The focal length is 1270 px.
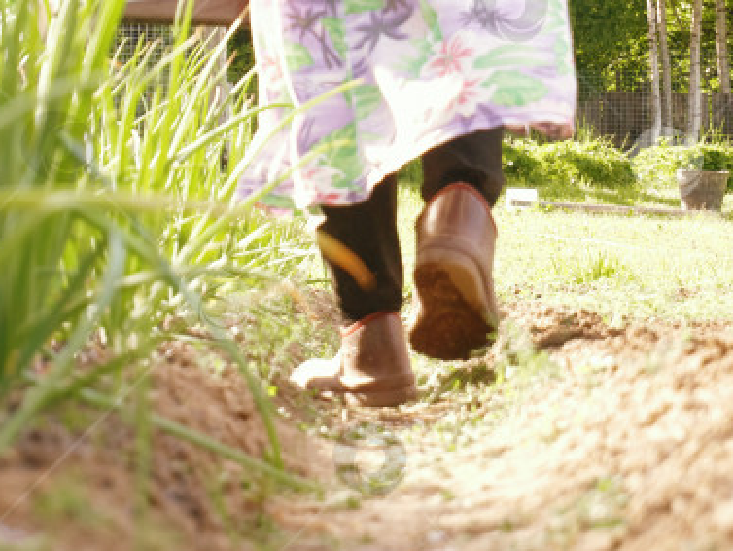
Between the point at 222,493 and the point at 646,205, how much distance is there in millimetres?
8378

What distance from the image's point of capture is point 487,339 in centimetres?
182

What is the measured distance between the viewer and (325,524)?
1.24 meters

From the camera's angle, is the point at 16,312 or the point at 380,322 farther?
the point at 380,322

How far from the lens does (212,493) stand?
3.66 feet

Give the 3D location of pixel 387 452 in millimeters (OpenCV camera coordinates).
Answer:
(28, 233, 1713)

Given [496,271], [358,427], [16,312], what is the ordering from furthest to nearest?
1. [496,271]
2. [358,427]
3. [16,312]

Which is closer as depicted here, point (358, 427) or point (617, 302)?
point (358, 427)

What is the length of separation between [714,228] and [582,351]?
4.87 metres

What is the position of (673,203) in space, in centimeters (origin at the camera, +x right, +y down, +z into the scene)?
(240, -57, 1005)

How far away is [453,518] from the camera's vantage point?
4.06 feet

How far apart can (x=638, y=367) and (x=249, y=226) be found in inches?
54.1

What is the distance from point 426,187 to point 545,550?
0.81 metres

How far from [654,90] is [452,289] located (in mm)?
17389

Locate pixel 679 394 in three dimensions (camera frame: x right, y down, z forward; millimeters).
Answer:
(297, 112, 1235)

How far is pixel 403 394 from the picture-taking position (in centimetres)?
197

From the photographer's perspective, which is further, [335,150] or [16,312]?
[335,150]

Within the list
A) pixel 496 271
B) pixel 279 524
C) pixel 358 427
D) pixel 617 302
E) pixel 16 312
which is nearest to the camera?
pixel 16 312

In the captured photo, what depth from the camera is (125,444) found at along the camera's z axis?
3.40 ft

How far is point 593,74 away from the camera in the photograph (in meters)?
19.8

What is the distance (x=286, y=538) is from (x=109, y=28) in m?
0.52

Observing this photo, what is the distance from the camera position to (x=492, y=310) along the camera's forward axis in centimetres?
172

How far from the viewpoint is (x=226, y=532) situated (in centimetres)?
107
